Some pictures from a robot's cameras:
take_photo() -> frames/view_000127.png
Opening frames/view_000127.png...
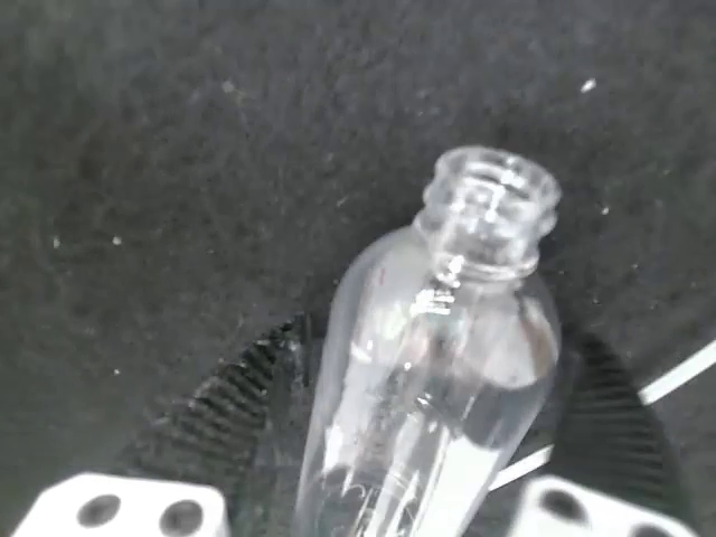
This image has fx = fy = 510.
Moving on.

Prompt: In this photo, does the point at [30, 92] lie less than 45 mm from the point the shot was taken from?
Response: no

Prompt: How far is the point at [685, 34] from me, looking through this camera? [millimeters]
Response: Roughly 80 mm from the viewpoint.

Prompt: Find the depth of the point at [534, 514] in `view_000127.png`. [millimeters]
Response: Roughly 74 mm.

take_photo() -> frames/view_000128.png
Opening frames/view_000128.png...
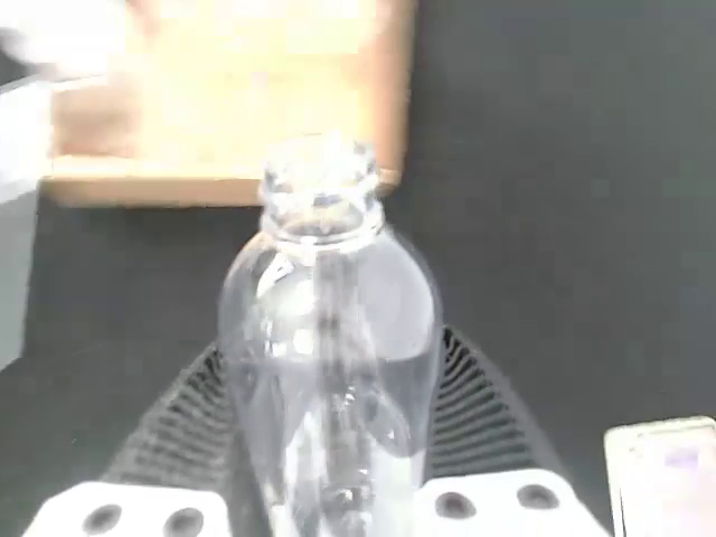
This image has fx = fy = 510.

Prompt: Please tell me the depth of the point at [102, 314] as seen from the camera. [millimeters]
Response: It's roughly 261 mm from the lens.

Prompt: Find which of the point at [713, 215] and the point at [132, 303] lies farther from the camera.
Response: I think the point at [713, 215].

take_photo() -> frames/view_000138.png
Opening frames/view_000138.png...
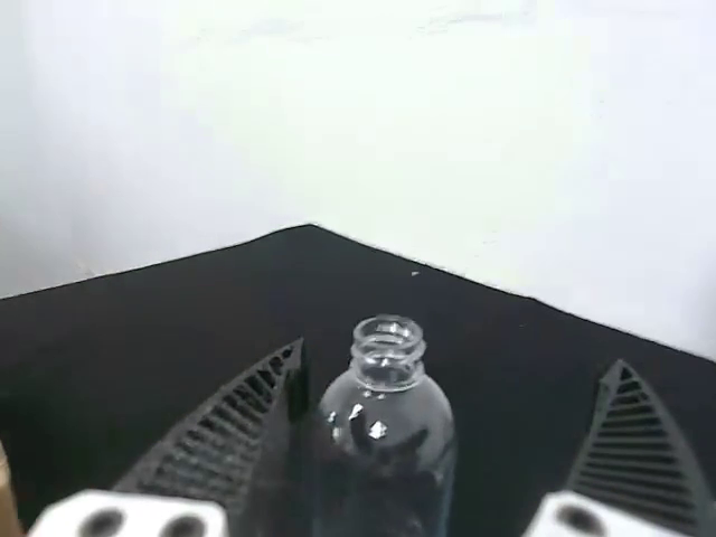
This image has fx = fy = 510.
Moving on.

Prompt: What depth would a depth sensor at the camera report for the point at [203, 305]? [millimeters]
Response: Roughly 367 mm.

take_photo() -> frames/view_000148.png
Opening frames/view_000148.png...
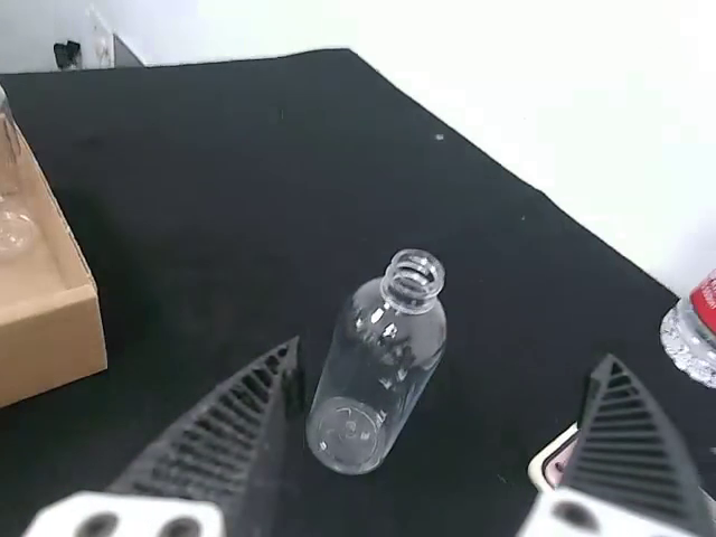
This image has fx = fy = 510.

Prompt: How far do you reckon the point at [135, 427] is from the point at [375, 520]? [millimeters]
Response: roughly 118 mm

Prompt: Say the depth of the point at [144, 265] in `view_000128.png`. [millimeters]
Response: It's roughly 269 mm from the lens.

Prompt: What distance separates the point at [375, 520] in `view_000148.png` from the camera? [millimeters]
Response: About 229 mm.

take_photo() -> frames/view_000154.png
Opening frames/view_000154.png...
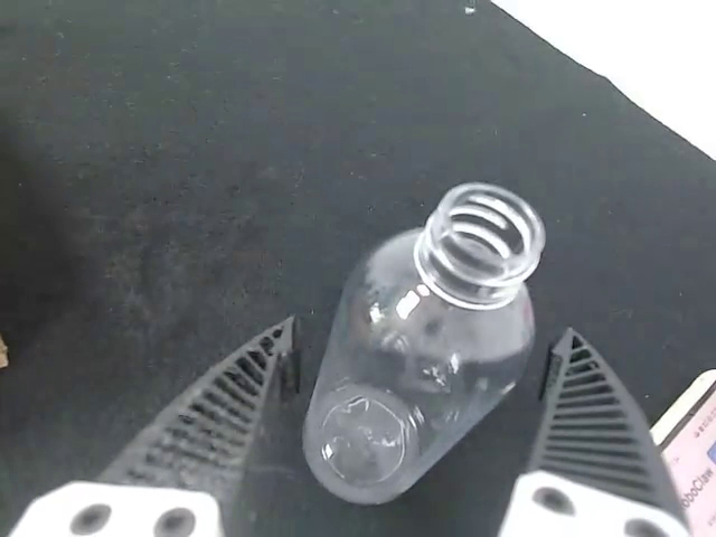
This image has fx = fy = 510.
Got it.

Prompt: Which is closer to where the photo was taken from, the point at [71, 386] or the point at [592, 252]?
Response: the point at [71, 386]

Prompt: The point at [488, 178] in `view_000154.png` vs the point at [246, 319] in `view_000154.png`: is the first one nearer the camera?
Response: no

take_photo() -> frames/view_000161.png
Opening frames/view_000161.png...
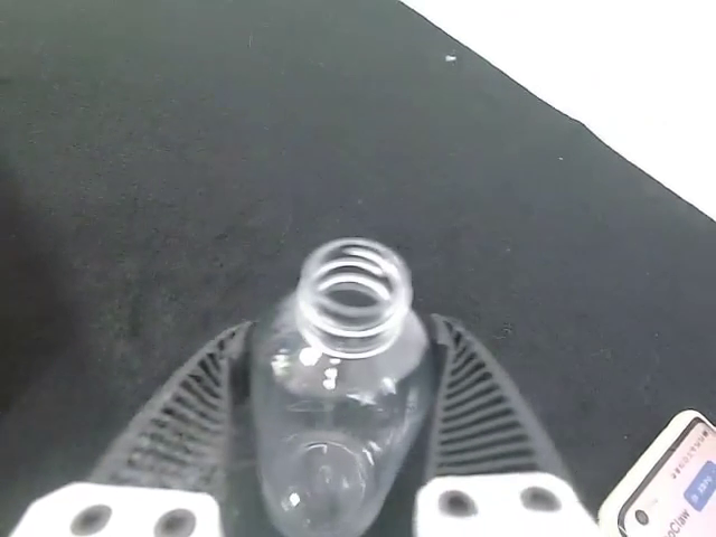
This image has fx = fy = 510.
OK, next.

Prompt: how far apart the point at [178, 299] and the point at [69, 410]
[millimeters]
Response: It comes to 54 mm.

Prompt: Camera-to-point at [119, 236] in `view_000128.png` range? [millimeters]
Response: The point at [119, 236] in `view_000128.png` sits about 269 mm away.

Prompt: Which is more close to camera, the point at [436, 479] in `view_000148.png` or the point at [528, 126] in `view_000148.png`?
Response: It looks like the point at [436, 479] in `view_000148.png` is nearer.

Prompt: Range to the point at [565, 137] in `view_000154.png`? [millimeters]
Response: About 276 mm from the camera.

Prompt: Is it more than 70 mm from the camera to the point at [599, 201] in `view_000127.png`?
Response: yes

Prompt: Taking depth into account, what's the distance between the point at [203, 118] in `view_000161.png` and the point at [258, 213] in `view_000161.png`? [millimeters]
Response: I'd say 73 mm.

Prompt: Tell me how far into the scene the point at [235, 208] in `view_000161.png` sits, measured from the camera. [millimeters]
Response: About 237 mm.

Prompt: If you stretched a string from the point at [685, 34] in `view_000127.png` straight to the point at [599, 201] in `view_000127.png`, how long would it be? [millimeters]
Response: ~31 mm

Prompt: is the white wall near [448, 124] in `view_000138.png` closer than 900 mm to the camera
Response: yes

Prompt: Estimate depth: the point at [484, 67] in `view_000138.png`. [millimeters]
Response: Maybe 411 mm.

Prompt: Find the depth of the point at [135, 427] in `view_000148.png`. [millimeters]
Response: It's about 237 mm away.

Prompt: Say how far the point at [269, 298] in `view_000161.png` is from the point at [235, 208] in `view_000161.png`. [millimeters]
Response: The distance is about 52 mm.

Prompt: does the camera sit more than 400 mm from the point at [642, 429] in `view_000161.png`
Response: no

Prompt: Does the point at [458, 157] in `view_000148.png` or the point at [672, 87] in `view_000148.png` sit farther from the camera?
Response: The point at [458, 157] in `view_000148.png` is further.

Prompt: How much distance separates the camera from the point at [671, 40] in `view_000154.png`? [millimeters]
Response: Roughly 334 mm from the viewpoint.

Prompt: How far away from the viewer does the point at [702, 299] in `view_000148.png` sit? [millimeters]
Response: 338 mm from the camera.

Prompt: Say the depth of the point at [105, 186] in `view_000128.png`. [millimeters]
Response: I'd say 245 mm.

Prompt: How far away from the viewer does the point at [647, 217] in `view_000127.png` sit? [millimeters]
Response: Somewhere near 100 mm.

